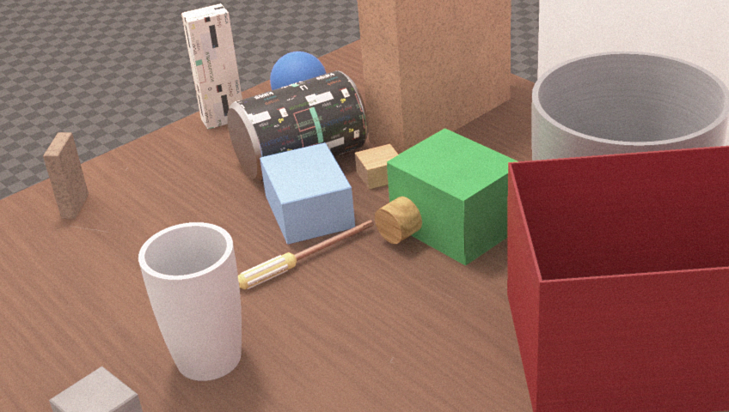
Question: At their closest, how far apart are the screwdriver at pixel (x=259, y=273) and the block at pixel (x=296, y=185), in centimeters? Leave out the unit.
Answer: 0.7

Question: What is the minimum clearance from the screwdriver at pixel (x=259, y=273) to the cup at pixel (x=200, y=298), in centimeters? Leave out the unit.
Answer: 5.0

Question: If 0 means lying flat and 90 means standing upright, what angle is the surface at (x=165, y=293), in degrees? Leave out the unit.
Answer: 89

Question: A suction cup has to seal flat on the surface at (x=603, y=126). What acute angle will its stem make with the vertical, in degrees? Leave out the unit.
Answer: 86

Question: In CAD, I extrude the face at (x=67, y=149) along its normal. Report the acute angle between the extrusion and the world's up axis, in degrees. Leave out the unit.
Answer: 89

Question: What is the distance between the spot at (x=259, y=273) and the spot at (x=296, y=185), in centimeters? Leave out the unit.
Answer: 8.5

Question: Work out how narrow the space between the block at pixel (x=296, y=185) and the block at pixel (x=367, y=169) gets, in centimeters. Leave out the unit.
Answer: 2.7

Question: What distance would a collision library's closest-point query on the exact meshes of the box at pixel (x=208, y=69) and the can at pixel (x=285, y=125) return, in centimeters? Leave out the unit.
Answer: 6.5

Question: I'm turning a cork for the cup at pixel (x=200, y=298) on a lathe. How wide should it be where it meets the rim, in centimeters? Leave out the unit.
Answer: 5.5

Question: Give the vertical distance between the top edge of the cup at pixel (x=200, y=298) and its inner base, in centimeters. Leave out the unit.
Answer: 9.0

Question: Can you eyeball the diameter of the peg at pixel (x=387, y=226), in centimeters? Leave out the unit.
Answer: 3.1

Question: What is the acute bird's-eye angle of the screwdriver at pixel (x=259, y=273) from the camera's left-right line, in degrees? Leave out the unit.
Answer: 34

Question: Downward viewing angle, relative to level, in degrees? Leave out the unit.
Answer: 35

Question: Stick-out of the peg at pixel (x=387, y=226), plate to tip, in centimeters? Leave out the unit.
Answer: 2.3

